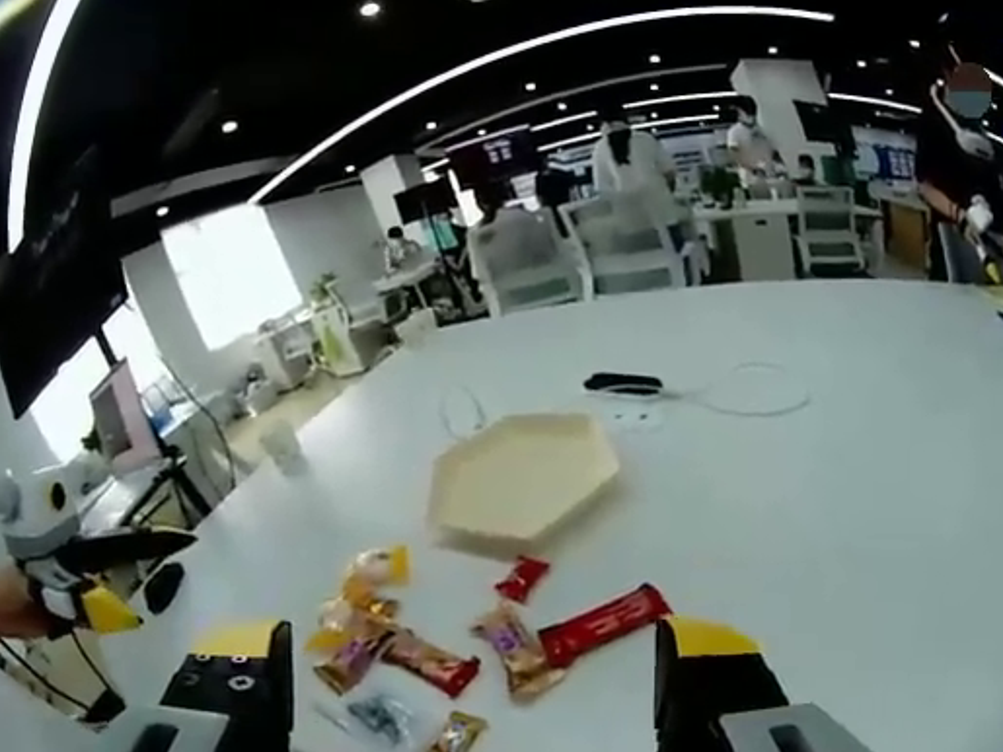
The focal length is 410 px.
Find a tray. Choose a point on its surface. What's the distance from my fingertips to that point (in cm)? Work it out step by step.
Where the fingertips would meet: pixel (508, 601), depth ≈ 12.8 cm
Tray: pixel (517, 480), depth ≈ 44.7 cm
Forward = object depth − fingertip depth = 44.7 − 12.8 = 31.9 cm
Right of the fingertips ≈ 3.6 cm
Down from the fingertips ≈ -0.4 cm
Straight-line distance = √(forward² + right² + down²) = √(31.9² + 3.6² + (-0.4)²) = 32.1 cm
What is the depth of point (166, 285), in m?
3.524
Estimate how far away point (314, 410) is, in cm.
350.4
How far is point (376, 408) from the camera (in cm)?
80.3
